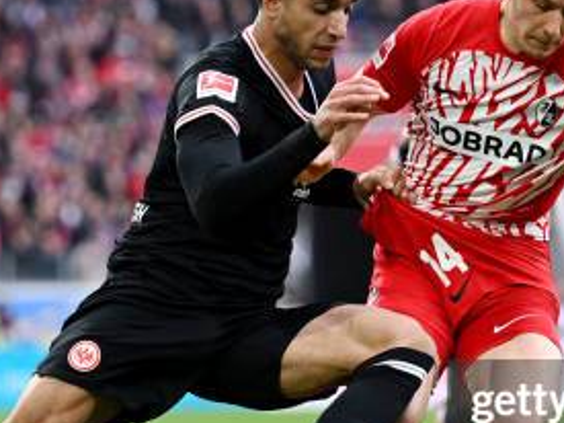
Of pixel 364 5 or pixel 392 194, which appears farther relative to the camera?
pixel 364 5

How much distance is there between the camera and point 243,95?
1398cm

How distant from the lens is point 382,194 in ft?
50.0

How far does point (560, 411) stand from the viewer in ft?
47.3

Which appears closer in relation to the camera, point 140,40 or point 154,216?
point 154,216

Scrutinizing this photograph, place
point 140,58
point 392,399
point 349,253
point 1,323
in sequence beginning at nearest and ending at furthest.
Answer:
point 392,399
point 349,253
point 1,323
point 140,58

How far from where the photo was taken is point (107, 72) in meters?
61.5

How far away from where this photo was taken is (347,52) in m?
61.6

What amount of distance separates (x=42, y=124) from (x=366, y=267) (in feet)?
120

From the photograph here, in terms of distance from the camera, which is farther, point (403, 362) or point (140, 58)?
point (140, 58)

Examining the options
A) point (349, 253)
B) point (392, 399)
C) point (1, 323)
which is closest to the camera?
point (392, 399)

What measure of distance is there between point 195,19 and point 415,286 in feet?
160

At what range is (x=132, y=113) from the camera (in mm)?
59312

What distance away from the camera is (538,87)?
14.3 meters

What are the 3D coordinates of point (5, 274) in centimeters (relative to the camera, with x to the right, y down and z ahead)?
(-356, 80, 5348)

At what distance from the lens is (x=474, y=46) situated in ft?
47.5

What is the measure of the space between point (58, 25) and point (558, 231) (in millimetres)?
12608

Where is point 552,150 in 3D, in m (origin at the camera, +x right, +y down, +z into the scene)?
(0.94, -0.21, 14.44)

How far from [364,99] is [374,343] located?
5.04ft

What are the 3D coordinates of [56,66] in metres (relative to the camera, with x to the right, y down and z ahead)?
(-3.34, -2.14, 61.62)

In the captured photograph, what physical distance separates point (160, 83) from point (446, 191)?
152ft

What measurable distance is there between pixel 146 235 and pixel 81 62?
1866 inches

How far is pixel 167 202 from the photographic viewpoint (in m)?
14.3
